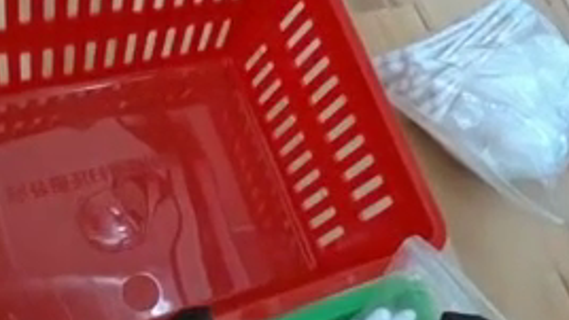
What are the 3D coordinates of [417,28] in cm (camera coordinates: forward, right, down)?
(31.0, 5.8, -5.7)

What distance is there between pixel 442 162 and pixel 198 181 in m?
0.105

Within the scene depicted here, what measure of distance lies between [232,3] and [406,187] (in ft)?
0.288

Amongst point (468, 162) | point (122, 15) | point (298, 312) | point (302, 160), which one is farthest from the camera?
point (468, 162)

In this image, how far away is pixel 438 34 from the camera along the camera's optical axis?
0.287m

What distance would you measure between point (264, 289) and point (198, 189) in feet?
0.136

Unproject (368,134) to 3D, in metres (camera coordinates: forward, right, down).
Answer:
(0.213, 0.025, -0.007)

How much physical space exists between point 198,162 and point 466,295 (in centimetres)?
10.8

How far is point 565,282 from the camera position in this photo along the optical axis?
28.3cm

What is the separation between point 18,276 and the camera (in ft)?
0.668

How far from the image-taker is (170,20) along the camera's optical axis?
231 mm

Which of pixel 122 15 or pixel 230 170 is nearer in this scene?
pixel 122 15

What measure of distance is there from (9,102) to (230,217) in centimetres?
8.2

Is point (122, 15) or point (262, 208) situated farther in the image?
point (262, 208)

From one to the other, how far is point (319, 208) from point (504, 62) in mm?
100

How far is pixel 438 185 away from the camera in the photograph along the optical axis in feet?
0.916

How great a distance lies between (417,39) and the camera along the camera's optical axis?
1.007ft

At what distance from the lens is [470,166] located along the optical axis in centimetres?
26.7

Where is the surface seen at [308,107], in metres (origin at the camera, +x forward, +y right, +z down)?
(0.233, 0.008, -0.017)

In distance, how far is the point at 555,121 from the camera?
0.879 feet

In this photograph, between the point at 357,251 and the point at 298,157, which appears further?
the point at 298,157

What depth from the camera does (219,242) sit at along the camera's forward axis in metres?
0.232

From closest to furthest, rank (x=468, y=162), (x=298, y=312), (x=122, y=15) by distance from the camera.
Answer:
(x=298, y=312) < (x=122, y=15) < (x=468, y=162)
